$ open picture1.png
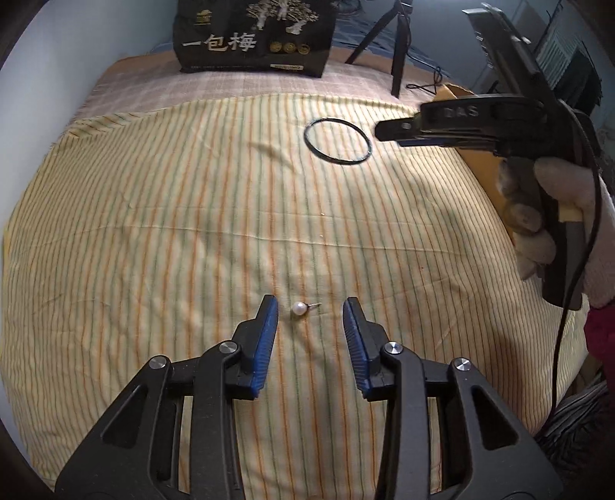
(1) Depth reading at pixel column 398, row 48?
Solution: I'd estimate 10.5 inches.
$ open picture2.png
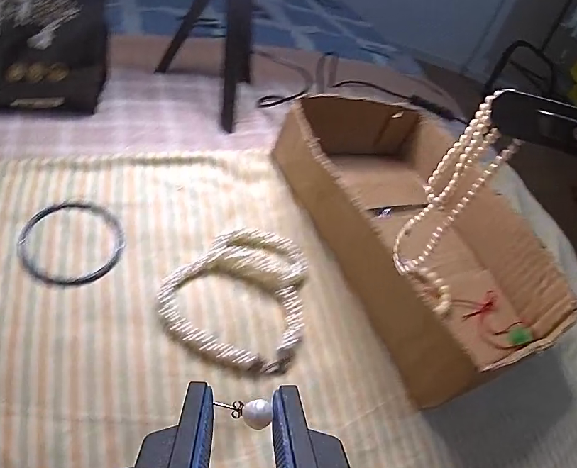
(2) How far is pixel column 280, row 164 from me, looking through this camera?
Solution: I'd say 14.7 inches.
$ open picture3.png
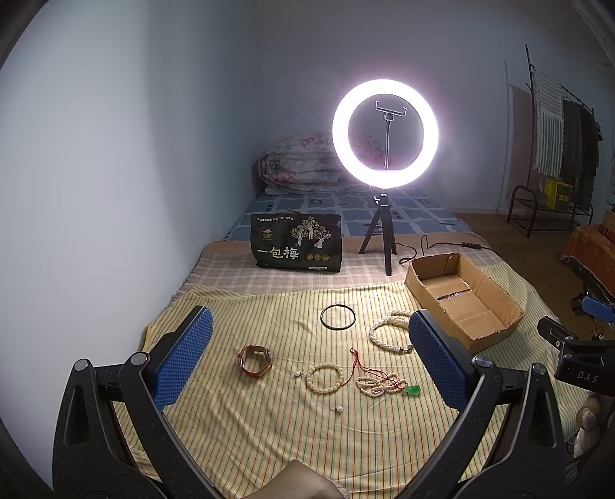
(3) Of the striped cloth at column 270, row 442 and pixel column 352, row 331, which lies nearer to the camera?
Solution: Looks like the striped cloth at column 270, row 442.
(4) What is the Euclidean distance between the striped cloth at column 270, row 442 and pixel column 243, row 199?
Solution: approx 41.1 inches
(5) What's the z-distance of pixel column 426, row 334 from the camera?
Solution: Somewhere near 3.4 inches.
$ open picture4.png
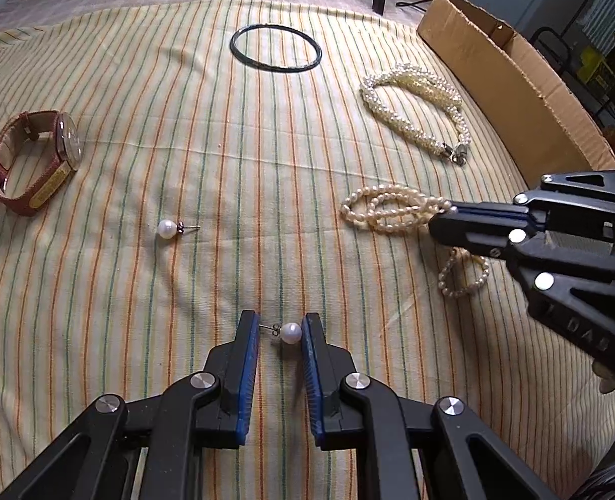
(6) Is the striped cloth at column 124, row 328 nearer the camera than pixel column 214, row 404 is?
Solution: No.
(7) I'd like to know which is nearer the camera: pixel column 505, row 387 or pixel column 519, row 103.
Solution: Pixel column 505, row 387 is closest.
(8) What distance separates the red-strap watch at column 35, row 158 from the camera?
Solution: Maybe 4.7 inches.
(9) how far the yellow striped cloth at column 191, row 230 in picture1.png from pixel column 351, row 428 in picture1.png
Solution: ~6.8 inches
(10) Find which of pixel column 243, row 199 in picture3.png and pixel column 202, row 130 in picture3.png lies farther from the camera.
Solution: I think pixel column 243, row 199 in picture3.png.
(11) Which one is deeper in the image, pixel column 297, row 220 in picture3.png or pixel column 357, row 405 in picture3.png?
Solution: Pixel column 297, row 220 in picture3.png is deeper.
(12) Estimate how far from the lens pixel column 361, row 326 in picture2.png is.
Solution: Its depth is about 11.6 inches.
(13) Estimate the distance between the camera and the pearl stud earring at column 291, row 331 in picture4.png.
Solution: Somewhere near 4.8 inches.
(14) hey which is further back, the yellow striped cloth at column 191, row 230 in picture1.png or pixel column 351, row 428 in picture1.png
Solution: The yellow striped cloth at column 191, row 230 in picture1.png.
